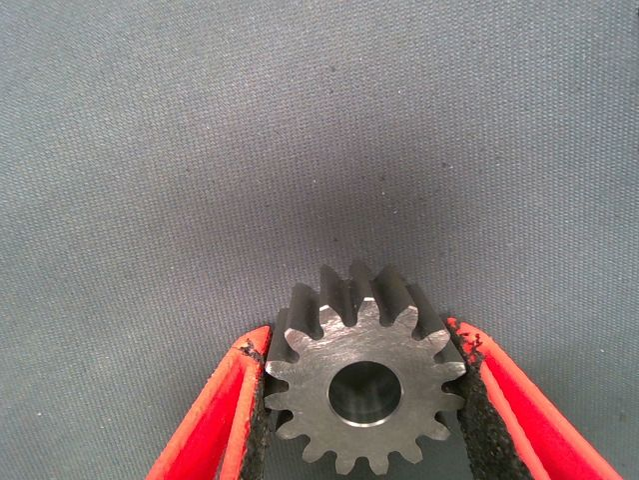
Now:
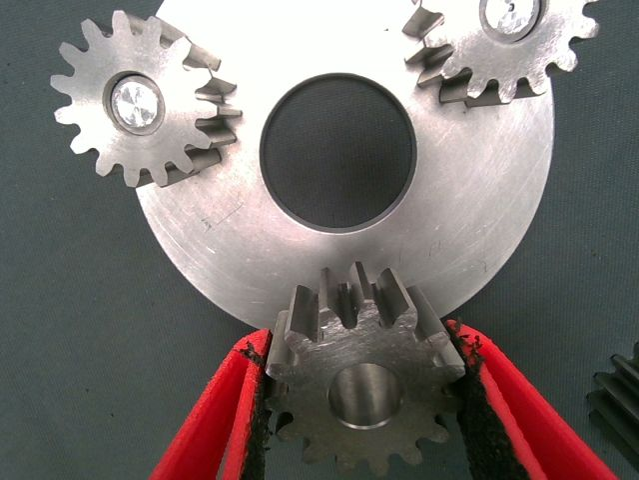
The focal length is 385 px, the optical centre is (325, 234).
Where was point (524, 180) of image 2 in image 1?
out of view
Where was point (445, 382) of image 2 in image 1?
on the gripper
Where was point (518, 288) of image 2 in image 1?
out of view
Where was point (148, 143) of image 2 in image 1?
out of view
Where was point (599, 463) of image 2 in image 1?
on the gripper
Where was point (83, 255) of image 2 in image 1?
out of view
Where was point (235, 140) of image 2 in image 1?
out of view
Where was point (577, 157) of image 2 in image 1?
out of view
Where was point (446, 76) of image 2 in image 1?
out of view
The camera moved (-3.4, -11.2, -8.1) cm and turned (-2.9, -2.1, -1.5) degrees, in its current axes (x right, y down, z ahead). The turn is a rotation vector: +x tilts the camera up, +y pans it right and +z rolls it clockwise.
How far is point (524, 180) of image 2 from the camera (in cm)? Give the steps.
In image 1: out of view, so can't triangulate
Depth ≈ 12.6 cm
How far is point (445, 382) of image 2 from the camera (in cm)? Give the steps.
In image 1: it moves with the camera, so can't triangulate
Depth ≈ 7.8 cm
